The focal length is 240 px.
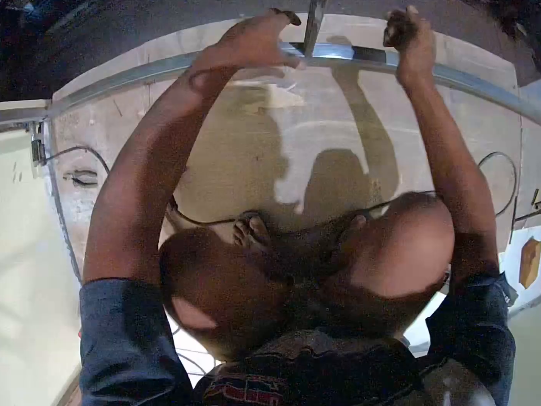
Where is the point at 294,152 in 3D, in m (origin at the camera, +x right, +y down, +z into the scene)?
(0.058, -0.126, 0.576)

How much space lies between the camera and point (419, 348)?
0.712 feet

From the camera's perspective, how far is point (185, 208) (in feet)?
1.99

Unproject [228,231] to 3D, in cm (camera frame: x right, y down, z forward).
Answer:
(-10.8, 7.5, 61.0)

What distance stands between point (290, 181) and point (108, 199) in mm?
459

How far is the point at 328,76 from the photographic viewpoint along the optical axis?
0.51 m

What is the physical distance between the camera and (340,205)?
1.963 feet

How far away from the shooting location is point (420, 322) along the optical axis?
271 millimetres

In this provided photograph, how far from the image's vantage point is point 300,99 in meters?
0.54

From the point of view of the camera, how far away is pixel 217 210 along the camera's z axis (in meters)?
0.60

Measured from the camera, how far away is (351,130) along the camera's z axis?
547mm

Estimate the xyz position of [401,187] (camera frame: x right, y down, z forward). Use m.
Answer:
(0.354, -0.044, 0.574)

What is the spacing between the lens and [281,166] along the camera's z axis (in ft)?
1.91
